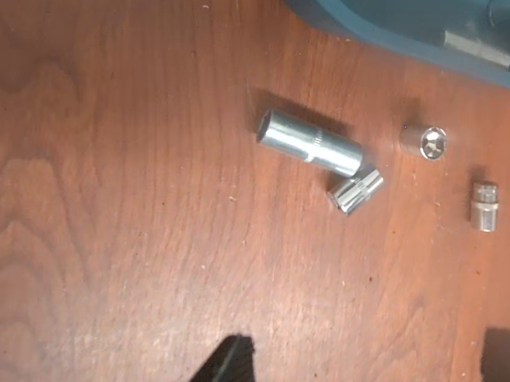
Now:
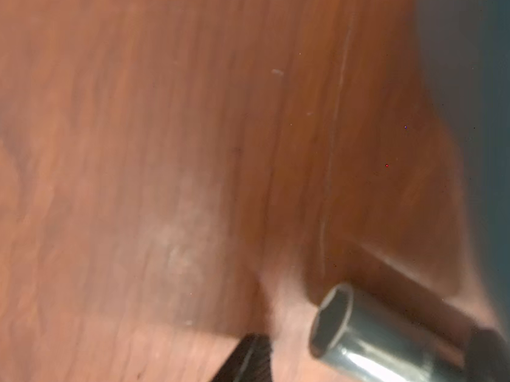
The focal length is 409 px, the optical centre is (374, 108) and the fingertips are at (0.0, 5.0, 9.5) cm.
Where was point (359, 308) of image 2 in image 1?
[277, 113]
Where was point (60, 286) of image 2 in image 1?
[108, 152]
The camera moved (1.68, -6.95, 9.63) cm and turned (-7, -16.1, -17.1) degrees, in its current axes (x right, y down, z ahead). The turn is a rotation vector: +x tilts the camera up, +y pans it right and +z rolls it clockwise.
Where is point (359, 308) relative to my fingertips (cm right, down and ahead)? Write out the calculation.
Same point in image 1: (277, 113)
Lens distortion: small
Without the rotation = (277, 113) rotated by (7, 16.1, 17.1) degrees = (402, 52)
Parallax in y = 52 - 308 = -256 px
Pixels from centre = 52 - 108 = -56 px
Depth = (focal length * move down - pixels from centre * move ahead) / parallax = (409 * (-6.95) - (-56) * 9.63) / (-256) = (-2842.55 - (-539.28)) / (-256) = -2303.27 / (-256) = 9.0 cm
Right of the camera: about -0.3 cm
Down from the camera: about 4.1 cm
Offset = (right, down, depth) - fingertips = (-0.3, 4.1, 9.0) - (0.0, 5.0, 9.5) = (-0.3, -0.9, -0.5) cm
Between the fingers? maybe
